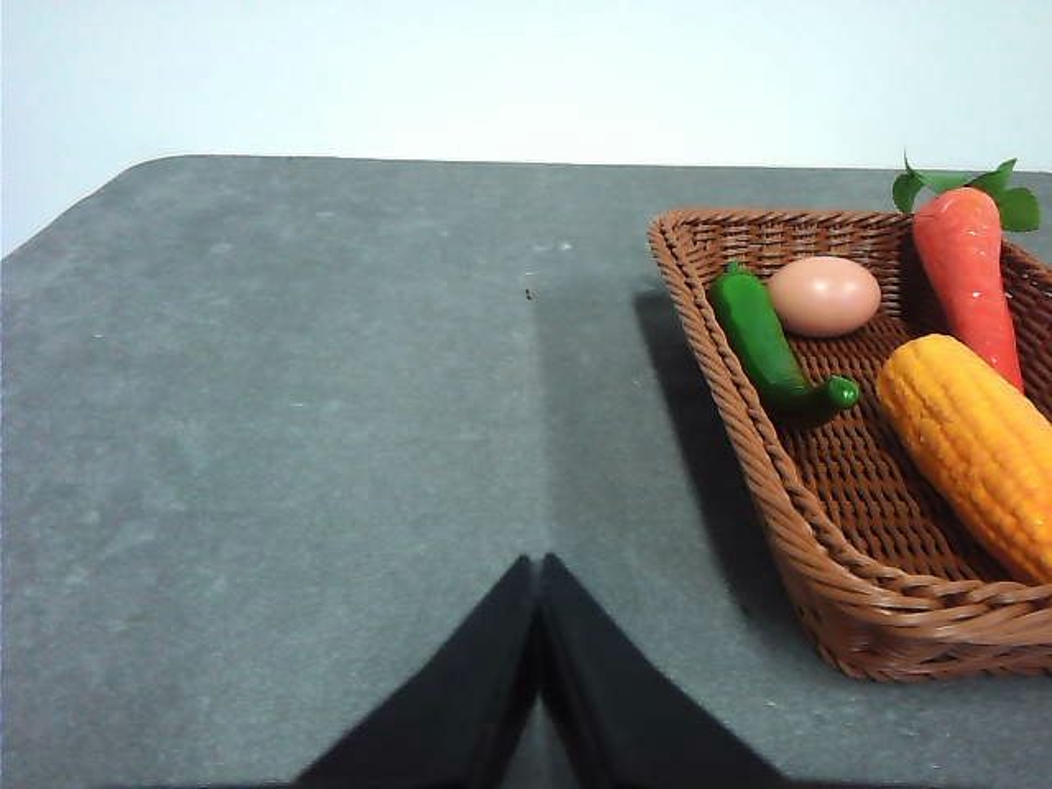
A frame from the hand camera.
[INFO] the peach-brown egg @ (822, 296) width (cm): 5.9
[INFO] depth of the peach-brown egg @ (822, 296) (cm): 39.5
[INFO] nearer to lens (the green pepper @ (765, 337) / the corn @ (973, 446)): corn
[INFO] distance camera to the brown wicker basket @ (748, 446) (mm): 249
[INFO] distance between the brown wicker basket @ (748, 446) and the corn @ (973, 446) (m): 0.092
